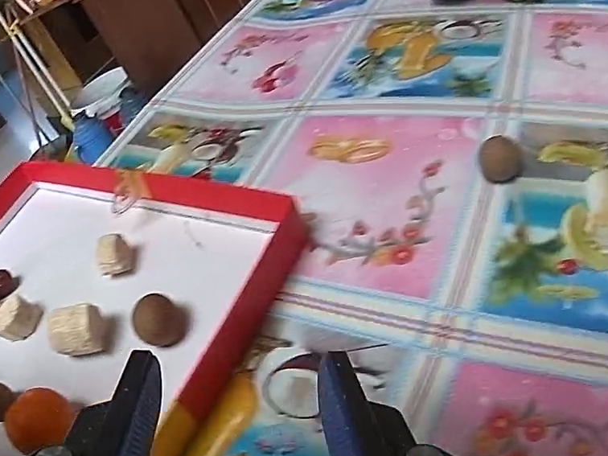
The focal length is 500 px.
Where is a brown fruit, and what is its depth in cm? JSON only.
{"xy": [157, 321], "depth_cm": 22.5}
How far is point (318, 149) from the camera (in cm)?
30.1
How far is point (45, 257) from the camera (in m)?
0.32
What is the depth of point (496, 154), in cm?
21.3
